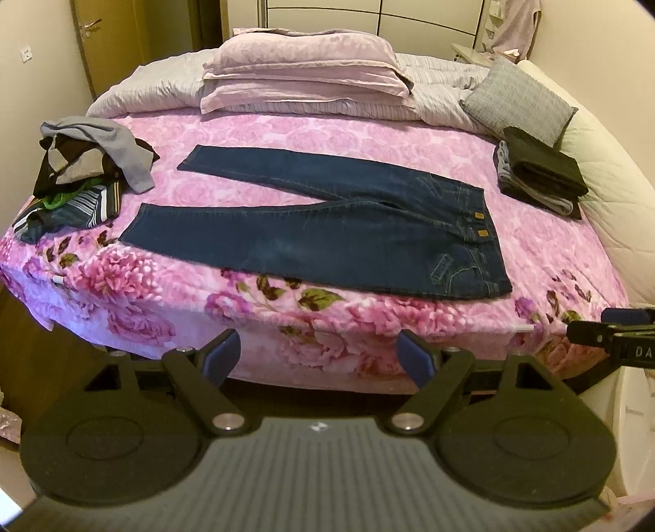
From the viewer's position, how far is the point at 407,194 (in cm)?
73.9

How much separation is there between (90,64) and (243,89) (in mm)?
2015

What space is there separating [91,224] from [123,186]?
0.159 m

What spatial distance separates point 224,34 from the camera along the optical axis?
1905 mm

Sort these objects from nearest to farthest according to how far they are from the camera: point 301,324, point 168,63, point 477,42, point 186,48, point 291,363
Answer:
point 301,324 → point 291,363 → point 168,63 → point 477,42 → point 186,48

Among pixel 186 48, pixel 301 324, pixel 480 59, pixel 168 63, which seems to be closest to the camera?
pixel 301 324

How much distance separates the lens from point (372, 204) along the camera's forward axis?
0.688 meters

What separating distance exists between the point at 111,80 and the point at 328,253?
8.786 ft

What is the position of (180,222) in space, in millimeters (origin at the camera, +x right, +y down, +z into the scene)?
(-320, -114, 673)

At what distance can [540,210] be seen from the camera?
30.38 inches

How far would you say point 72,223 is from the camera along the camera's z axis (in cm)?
63.1

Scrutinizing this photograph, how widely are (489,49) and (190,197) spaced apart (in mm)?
2118

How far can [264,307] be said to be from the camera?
0.559 m

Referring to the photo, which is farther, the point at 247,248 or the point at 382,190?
the point at 382,190

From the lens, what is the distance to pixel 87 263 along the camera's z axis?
58.9 cm

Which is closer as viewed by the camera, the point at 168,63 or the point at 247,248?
the point at 247,248

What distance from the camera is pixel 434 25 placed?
1.659 m

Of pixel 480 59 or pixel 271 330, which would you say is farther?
pixel 480 59

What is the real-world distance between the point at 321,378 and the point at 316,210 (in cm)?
38.9

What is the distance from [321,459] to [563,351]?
0.833 metres

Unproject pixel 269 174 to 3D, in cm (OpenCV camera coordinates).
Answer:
(-12.7, -25.7, 79.2)

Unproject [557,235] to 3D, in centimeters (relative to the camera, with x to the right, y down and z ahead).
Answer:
(72.0, -10.4, 71.1)

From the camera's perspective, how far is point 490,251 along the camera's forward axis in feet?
2.085
